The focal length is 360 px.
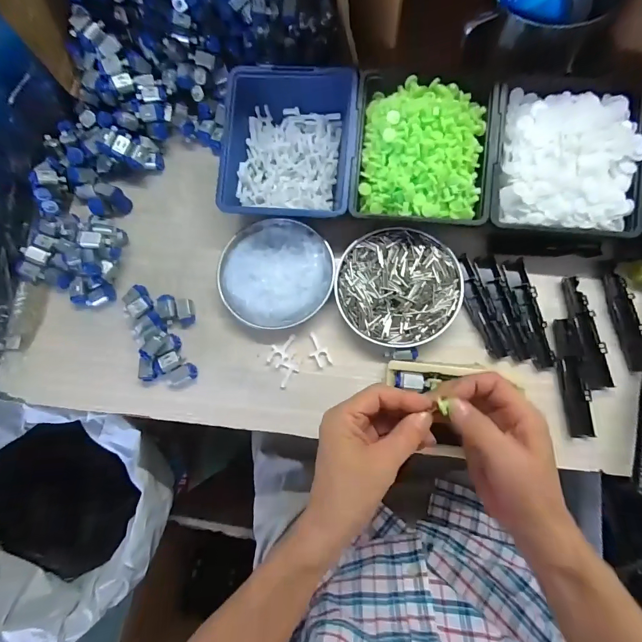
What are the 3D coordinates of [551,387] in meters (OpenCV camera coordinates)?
(0.243, 0.071, 0.384)

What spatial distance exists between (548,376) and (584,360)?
39 mm

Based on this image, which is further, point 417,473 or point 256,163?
point 417,473

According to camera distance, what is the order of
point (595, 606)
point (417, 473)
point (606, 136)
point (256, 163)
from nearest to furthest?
point (595, 606)
point (606, 136)
point (256, 163)
point (417, 473)

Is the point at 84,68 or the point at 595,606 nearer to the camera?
the point at 595,606

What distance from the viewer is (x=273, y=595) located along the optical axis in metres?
0.28

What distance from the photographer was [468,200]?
38.1 centimetres

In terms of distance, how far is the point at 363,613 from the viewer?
33.6 centimetres

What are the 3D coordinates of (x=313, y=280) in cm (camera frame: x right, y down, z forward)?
(-0.8, -4.5, 41.0)

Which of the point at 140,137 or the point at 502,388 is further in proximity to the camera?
the point at 140,137

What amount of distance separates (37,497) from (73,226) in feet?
1.81

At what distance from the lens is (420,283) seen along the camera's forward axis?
0.39 m

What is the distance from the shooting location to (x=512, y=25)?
0.40 m

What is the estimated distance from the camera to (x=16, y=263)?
445mm

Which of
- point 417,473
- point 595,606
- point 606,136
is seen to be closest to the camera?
point 595,606

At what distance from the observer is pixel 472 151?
377 mm

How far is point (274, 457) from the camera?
1.748 ft

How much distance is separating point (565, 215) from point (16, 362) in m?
0.63

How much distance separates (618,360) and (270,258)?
15.23 inches

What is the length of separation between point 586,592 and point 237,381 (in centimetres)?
34.5

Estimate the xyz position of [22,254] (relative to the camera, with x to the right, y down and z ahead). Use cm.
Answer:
(-36.5, -8.1, 44.3)

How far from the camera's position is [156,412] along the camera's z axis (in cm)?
41.0

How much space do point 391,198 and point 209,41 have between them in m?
0.31
